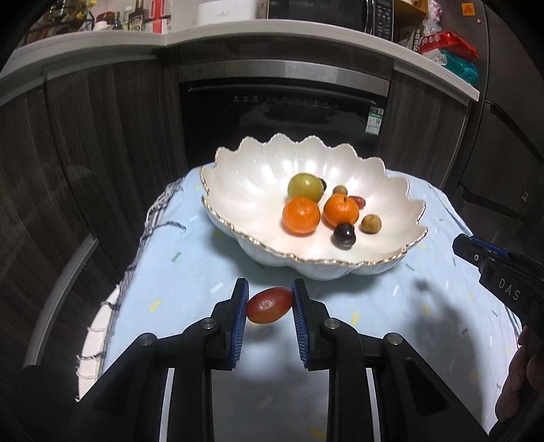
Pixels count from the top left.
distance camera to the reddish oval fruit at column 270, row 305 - 108 millimetres
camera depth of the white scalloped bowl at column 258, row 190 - 304 millimetres
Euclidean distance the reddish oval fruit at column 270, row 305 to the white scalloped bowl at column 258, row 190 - 222 millimetres
